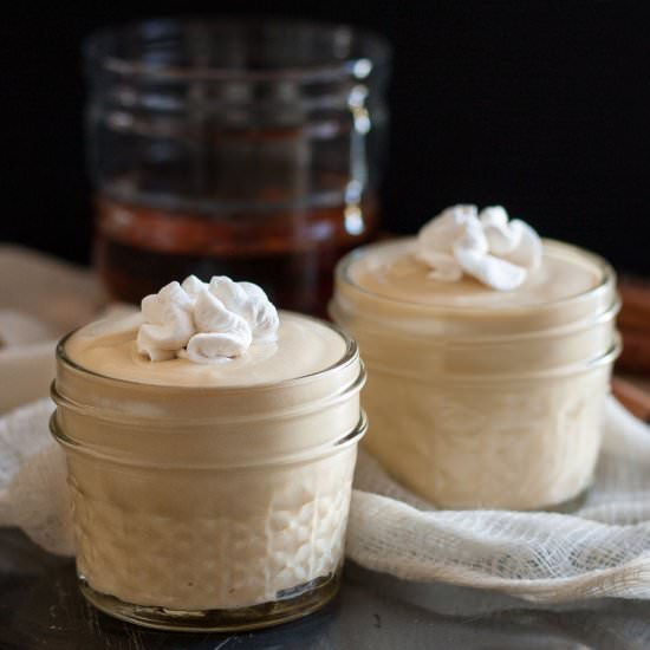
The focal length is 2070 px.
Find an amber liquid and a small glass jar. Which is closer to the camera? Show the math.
Amber liquid: pixel (228, 248), depth ≈ 61.5 cm
Small glass jar: pixel (209, 494), depth ≈ 44.5 cm
Depths: 44.5 < 61.5
Closer: small glass jar
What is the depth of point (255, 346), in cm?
45.8
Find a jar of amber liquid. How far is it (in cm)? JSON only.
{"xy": [233, 153], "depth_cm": 63.6}
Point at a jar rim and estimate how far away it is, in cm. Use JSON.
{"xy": [168, 28], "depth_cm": 67.2}
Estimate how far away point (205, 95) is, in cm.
63.7
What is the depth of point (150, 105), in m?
0.634
